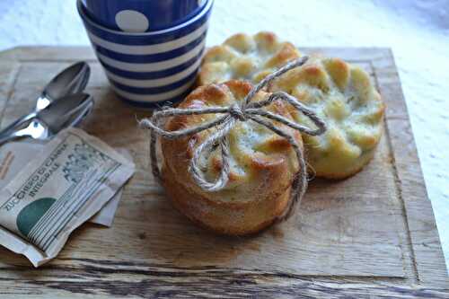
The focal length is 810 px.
Check whether the distance from the camera to the spot at x=233, y=127 exceeds 80 cm.
no
please estimate depth for the golden brown cake at x=247, y=166
Answer in a sentence.
The photo places the golden brown cake at x=247, y=166 at a depth of 39.8 cm.
Does the jute twine bow sit beyond the 25 cm mark from the camera?
yes
